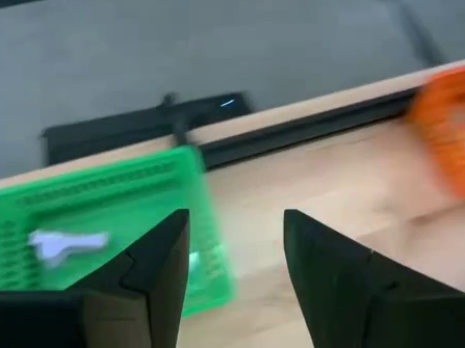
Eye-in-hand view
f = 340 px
Q: For the slowest grab of the orange bin seen at 445,129, should the gripper parked at the right or left edge of the picture be used?
A: left
Q: Pulling the green slotted plastic bin seen at 117,197 to centre it in the picture: is the leading edge its right or left side?
A: right
